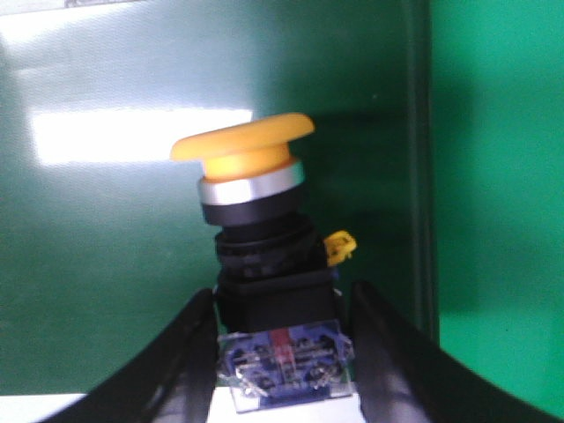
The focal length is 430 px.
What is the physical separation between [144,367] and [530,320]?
0.579 ft

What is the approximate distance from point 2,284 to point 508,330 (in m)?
0.209

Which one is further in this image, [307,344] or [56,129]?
[56,129]

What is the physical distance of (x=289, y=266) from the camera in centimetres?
10.4

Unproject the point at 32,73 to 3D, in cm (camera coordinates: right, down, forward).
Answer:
(-9.0, -4.6, 15.4)

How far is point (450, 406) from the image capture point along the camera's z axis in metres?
0.063

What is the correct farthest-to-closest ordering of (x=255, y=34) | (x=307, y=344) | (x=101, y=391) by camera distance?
(x=255, y=34) → (x=307, y=344) → (x=101, y=391)

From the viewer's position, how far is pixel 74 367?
0.562 ft

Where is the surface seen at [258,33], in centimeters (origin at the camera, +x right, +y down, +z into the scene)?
(-0.9, -5.9, 15.1)

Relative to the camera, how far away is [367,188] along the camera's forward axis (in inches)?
6.32

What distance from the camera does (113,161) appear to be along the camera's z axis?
158mm

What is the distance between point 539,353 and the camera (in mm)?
193

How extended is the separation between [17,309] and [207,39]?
0.411 ft

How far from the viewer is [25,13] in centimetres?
15.1

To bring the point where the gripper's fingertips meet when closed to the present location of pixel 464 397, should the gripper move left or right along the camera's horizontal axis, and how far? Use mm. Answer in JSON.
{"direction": "right", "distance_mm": 26}

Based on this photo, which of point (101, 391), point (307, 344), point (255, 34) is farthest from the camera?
point (255, 34)

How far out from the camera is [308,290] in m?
0.104

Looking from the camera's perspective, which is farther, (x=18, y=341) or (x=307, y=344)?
(x=18, y=341)

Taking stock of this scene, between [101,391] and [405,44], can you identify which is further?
[405,44]

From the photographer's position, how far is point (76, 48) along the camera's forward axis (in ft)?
0.502

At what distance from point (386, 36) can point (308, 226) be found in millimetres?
82

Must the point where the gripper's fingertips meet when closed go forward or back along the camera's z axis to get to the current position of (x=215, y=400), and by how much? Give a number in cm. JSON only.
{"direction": "forward", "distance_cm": 4.8}

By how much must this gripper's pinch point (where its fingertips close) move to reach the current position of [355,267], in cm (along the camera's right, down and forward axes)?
(2.6, -0.7, 4.9)

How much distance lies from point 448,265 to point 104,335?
144 millimetres

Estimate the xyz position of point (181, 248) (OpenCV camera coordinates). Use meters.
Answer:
(-0.039, 0.017, 0.163)

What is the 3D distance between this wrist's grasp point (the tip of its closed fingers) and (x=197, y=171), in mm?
68
